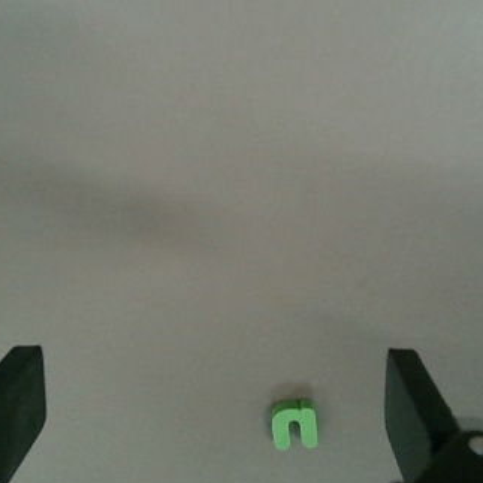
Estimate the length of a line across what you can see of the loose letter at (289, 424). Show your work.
True span: about 2.2 cm
Opposite edges: (272, 424), (316, 424)
Span in pixels = 316 - 272 = 44 px
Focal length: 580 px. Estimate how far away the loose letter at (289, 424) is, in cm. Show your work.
Distance from the camera = focal length * true span / span in pixels = 580 * 2.2 / 44 = 29.0 cm
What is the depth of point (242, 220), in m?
0.283
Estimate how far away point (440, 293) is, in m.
0.287
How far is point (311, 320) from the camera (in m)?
0.293
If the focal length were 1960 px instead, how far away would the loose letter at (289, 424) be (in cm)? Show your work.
Distance from the camera = focal length * true span / span in pixels = 1960 * 2.2 / 44 = 98.0 cm
